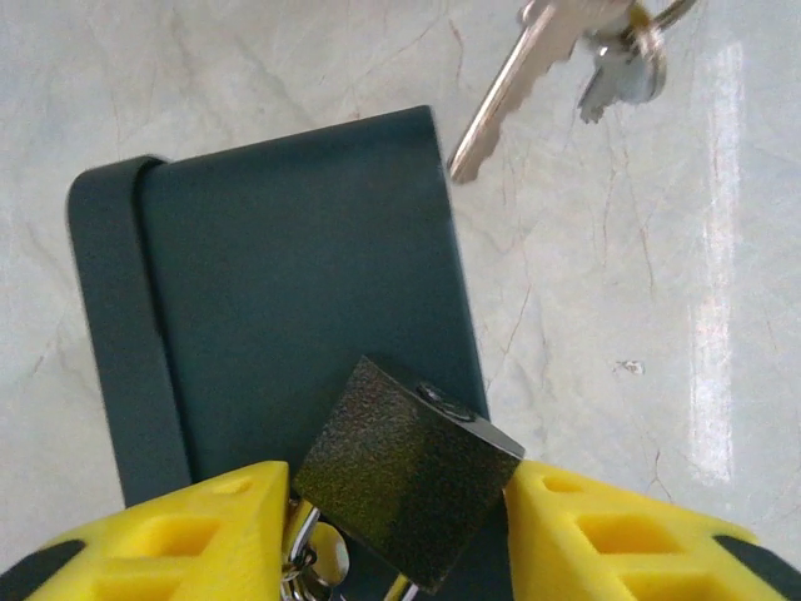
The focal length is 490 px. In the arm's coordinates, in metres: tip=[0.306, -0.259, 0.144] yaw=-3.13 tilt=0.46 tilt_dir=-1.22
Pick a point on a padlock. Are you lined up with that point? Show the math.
Padlock: at (407, 495)
Where the gripper would land: (397, 488)
Error right in the picture ≈ 0.003 m
Error up in the picture ≈ 0.003 m
Picture right, in the arm's axes = (cos(yaw), sin(yaw)) = (cos(-3.13), sin(-3.13)) = (-1.000, -0.012)
Picture up, in the arm's axes = (-sin(yaw), cos(yaw)) = (0.012, -1.000)
Move = error right · picture right + error up · picture up = 0.003 · (-1.000, -0.012) + 0.003 · (0.012, -1.000) = (-0.003, -0.003) m
Target = tip + move = (0.306, -0.259) + (-0.003, -0.003) = (0.303, -0.262) m
Length of the move = √((-0.003)² + (-0.003)²) = 0.004 m
Lined up (within 0.02 m)? 0.004 < 0.02, so yes
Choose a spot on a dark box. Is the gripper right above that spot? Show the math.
Dark box: at (302, 302)
Where the gripper would land: (397, 488)
Error right in the picture ≈ -0.020 m
Error up in the picture ≈ 0.035 m
Picture right, in the arm's axes = (cos(yaw), sin(yaw)) = (cos(-3.13), sin(-3.13)) = (-1.000, -0.012)
Picture up, in the arm's axes = (-sin(yaw), cos(yaw)) = (0.012, -1.000)
Move = error right · picture right + error up · picture up = -0.020 · (-1.000, -0.012) + 0.035 · (0.012, -1.000) = (0.020, -0.035) m
Target = tip + move = (0.306, -0.259) + (0.020, -0.035) = (0.326, -0.294) m
Length of the move = √(0.020² + (-0.035)²) = 0.040 m
Lined up (within 0.02 m)? 0.040 ≥ 0.02, so no
